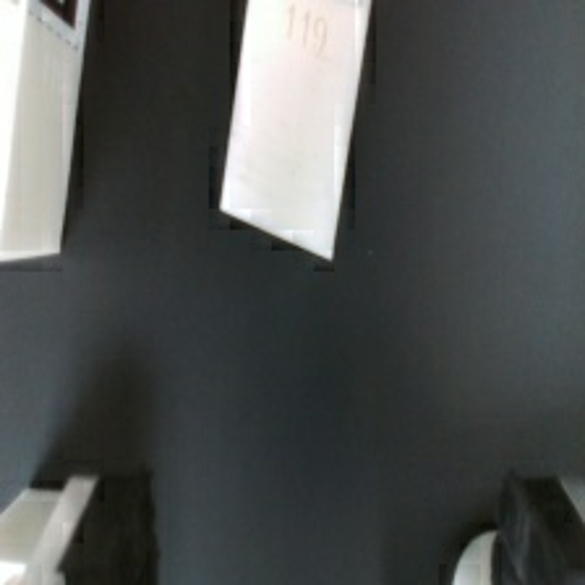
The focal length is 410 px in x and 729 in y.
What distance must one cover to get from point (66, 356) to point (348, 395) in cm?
9.6

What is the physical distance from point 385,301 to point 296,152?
0.051 m

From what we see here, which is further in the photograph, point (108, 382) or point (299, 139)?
point (108, 382)

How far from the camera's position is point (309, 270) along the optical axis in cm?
14.0

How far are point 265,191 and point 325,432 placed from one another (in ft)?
0.190

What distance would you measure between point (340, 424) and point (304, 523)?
0.023 m

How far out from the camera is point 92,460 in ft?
0.466

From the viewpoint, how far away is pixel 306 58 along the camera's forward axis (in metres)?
0.107

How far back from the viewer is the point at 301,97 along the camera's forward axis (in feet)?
0.351

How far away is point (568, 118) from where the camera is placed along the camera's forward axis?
0.139 meters

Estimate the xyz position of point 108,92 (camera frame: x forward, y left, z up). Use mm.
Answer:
(136, 62, 36)

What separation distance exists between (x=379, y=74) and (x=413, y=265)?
0.038 meters

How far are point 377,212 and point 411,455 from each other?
0.049m

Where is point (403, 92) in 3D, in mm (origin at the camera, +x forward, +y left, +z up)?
(138, -36, 37)

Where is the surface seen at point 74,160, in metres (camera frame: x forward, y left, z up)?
(0.137, 0.074, 0.024)

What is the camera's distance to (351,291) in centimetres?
14.1

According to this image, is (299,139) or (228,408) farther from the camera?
(228,408)

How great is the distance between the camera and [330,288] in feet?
0.461

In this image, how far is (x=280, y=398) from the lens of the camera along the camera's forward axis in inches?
5.60

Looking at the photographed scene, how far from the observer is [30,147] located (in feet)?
0.376

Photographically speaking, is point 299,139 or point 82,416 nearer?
point 299,139
